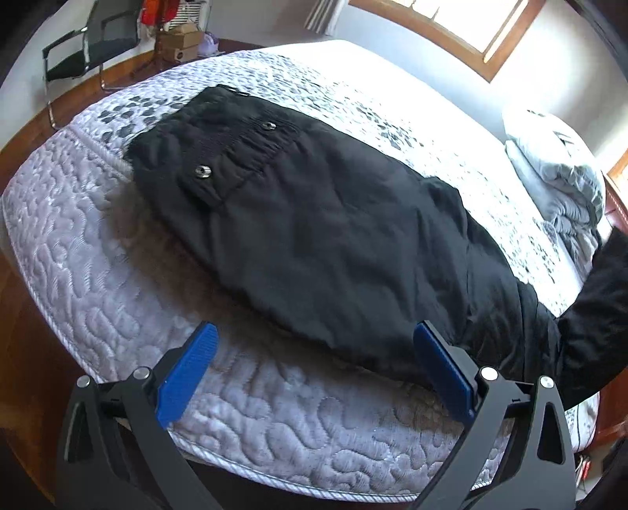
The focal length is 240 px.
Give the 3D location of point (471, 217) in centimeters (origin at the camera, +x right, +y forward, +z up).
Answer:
(22.9, 29.9, 6.8)

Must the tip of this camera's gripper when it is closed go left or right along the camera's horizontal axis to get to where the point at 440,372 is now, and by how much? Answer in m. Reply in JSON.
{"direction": "right", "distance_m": 0.051}

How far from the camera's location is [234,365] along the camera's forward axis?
154mm

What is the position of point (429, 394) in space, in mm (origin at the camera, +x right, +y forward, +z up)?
(110, 189, -126)

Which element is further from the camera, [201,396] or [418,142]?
[418,142]

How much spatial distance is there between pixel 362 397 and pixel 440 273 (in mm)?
134

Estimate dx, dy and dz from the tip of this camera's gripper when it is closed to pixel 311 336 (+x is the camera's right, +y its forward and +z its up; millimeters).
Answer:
(-2, 19, -11)

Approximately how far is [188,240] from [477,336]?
0.925ft

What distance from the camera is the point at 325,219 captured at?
0.624 ft

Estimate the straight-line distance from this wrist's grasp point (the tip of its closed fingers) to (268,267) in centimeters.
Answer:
5.2

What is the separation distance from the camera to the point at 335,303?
16.3 centimetres

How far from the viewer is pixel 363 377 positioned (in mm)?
180

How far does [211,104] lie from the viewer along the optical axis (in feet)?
0.677

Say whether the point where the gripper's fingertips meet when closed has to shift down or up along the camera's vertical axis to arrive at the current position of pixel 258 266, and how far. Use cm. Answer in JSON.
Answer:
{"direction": "up", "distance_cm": 3.3}

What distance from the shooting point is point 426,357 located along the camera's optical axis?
9.5 centimetres

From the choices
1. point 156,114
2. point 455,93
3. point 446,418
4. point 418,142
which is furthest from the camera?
point 455,93

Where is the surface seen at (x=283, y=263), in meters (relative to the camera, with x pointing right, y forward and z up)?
(-0.022, 0.163, 0.000)

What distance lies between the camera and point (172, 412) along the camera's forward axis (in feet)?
0.200

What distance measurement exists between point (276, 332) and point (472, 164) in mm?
779

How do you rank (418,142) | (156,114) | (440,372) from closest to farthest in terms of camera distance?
1. (440,372)
2. (156,114)
3. (418,142)

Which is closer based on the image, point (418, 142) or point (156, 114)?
point (156, 114)

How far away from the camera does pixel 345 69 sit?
2.209ft

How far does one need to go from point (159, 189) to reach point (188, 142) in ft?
0.192

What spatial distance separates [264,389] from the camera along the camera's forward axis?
152mm

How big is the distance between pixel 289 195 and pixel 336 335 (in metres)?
0.112
